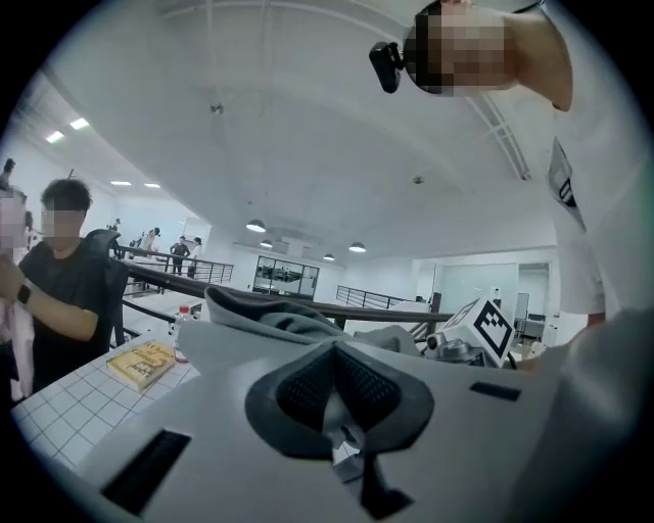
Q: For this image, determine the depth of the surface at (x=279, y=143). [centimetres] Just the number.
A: 247.8
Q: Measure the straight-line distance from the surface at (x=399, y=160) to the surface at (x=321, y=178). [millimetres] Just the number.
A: 1766
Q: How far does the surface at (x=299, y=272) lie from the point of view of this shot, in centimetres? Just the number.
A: 743.4
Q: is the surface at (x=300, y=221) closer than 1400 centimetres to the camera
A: Yes.
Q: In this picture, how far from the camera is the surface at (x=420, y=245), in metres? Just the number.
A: 3.620
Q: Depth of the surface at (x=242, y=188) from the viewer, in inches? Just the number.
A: 159.4
